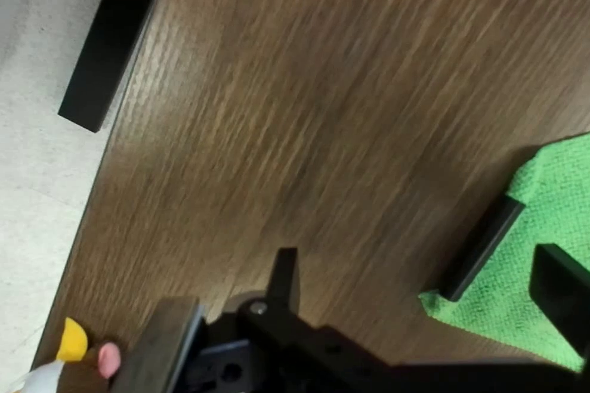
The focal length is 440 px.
<question>How wide do my fingers need to spread to hold the black bar-like strip?</question>
<answer>1.3 centimetres</answer>
<question>Let me know the length of the black bar-like strip.</question>
<answer>5.0 centimetres</answer>
<question>Estimate the distance between the camera and the black bar-like strip.</question>
<answer>17.8 centimetres</answer>
